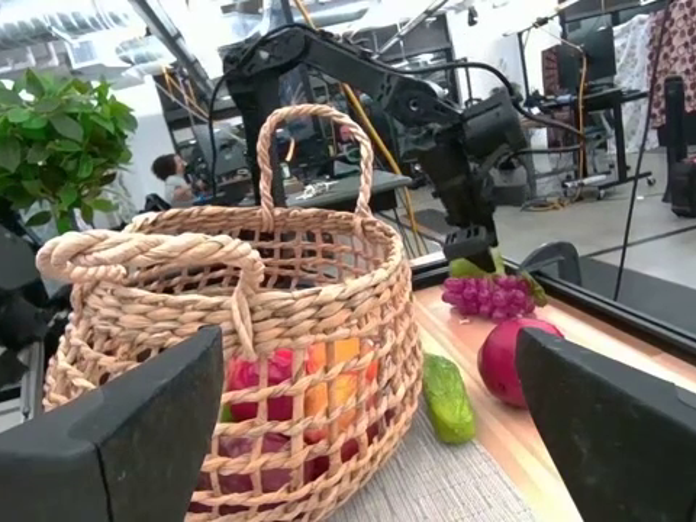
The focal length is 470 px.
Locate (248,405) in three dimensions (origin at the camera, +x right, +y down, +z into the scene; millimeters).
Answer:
(-56, 81, 260)

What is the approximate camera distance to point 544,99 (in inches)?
183.22

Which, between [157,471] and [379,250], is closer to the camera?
[157,471]

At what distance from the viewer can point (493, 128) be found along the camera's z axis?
0.567 metres

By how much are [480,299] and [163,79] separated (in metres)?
4.594

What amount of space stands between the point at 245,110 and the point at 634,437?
2.227ft

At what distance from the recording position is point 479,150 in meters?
0.585

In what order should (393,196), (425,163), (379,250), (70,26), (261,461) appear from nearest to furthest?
(261,461), (379,250), (425,163), (393,196), (70,26)

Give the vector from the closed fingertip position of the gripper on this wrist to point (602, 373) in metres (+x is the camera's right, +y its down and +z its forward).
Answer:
(0.036, 0.000, -0.029)

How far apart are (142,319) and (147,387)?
0.211m

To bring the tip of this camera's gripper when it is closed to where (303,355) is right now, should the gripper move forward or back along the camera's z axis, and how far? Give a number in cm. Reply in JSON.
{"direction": "forward", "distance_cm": 14.2}

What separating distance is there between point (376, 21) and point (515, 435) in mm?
5298

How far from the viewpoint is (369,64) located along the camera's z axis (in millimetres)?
601

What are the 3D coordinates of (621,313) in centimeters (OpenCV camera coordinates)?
(30.8, 6.0, 53.2)

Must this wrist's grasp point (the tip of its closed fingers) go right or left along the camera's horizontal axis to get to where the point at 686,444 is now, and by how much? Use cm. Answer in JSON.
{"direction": "right", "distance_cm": 3.7}

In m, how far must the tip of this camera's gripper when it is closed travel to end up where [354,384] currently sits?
0.175

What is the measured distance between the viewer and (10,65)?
3961 mm

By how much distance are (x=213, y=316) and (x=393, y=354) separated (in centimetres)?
11.7

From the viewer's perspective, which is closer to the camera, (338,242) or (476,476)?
(476,476)

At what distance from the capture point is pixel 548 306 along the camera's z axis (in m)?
0.614

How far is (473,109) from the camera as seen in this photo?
1.924ft

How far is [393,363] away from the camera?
11.83 inches

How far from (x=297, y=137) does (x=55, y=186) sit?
119.1 cm

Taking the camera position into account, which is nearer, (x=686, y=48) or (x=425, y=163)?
(x=425, y=163)

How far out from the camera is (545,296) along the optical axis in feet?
1.985

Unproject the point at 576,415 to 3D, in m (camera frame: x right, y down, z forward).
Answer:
(0.041, 0.028, 0.085)

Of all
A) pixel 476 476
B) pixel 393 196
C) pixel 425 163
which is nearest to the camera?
pixel 476 476
